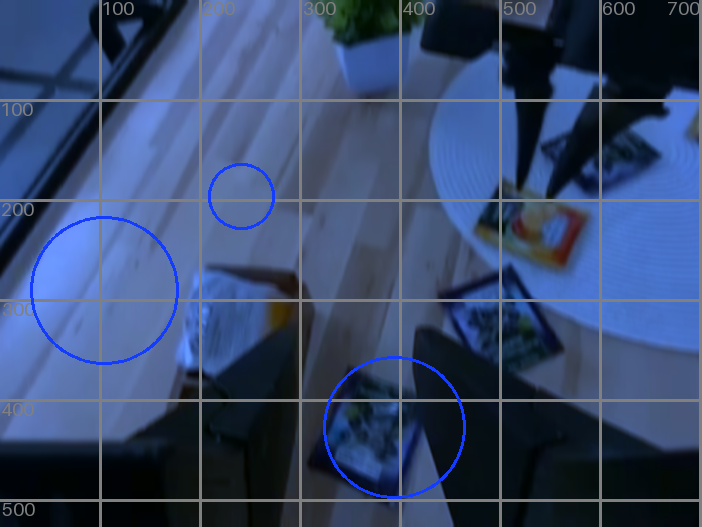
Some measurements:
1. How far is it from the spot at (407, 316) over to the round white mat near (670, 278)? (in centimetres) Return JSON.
{"value_cm": 20.1}
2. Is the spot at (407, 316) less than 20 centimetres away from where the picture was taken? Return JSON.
{"value": false}
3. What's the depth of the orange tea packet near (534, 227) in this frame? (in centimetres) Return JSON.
{"value_cm": 40.5}
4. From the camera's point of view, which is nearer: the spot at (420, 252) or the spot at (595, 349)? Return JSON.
{"value": "spot at (595, 349)"}
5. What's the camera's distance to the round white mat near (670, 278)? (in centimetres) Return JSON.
{"value_cm": 37.3}
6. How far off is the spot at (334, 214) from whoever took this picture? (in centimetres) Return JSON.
{"value_cm": 43.7}
